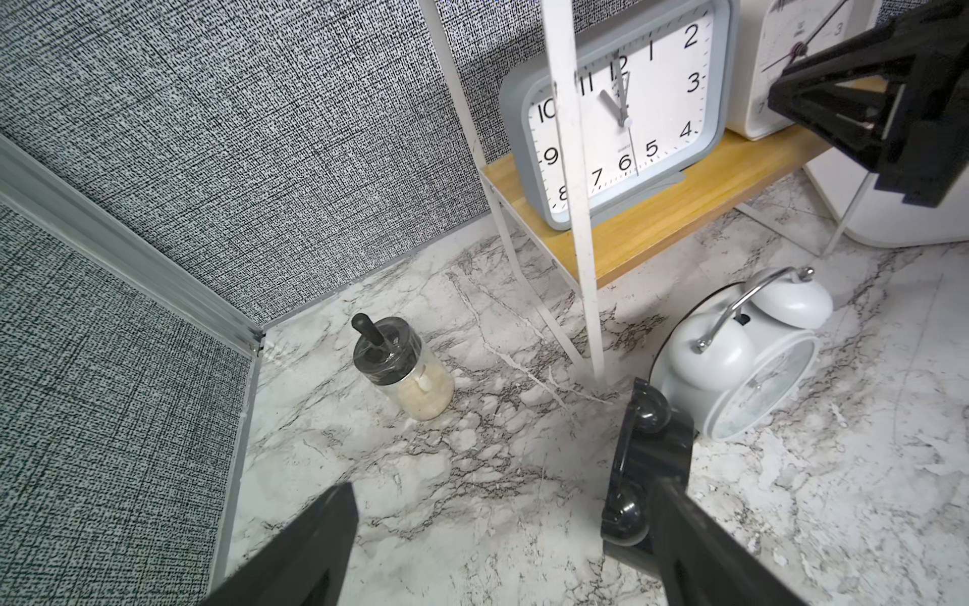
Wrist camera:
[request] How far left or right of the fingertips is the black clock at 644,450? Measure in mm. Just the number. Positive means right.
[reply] 92
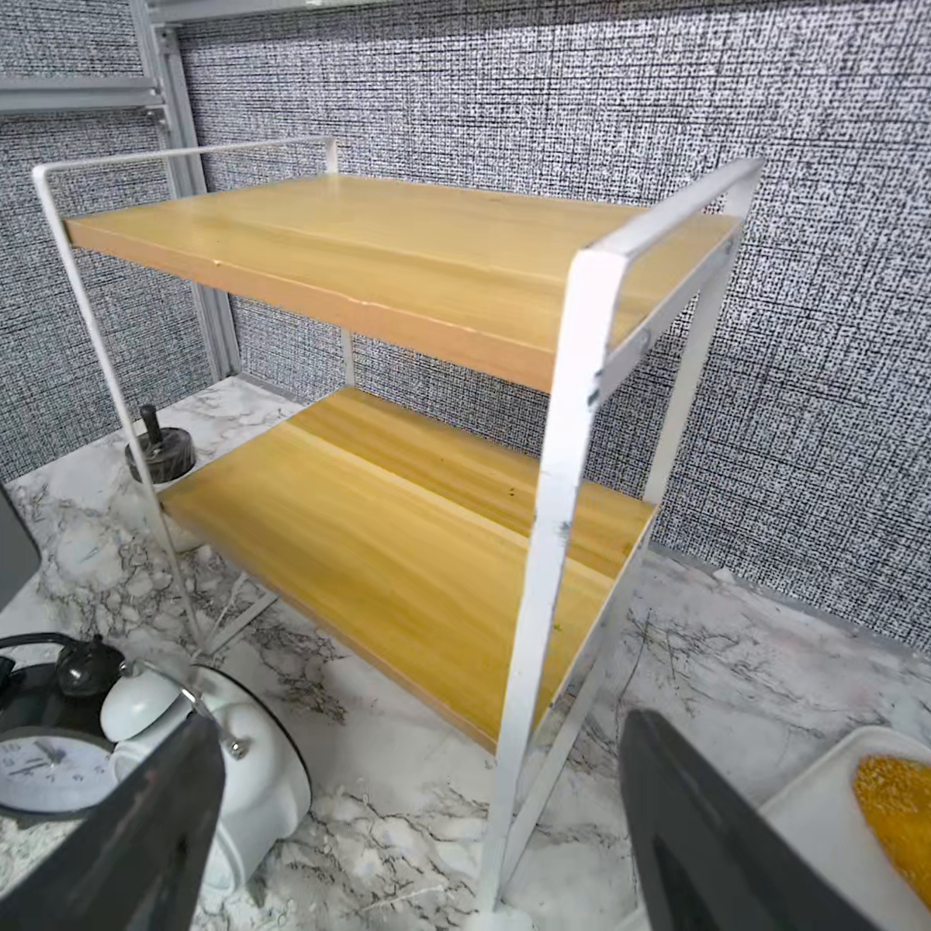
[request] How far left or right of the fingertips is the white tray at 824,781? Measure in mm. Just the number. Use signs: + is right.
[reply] 282
